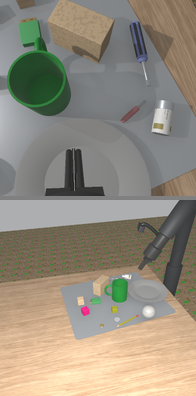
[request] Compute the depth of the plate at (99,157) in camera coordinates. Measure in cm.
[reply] approximately 29.3 centimeters
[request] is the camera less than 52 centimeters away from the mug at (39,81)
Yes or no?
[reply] yes
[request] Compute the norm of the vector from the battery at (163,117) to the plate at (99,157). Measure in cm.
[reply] approximately 11.1 centimeters
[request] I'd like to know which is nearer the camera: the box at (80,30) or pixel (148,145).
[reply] the box at (80,30)
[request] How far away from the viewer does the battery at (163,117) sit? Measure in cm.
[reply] approximately 29.1 centimeters
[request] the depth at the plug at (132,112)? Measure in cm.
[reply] approximately 30.6 centimeters
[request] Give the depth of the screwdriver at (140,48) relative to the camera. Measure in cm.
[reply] approximately 32.1 centimeters
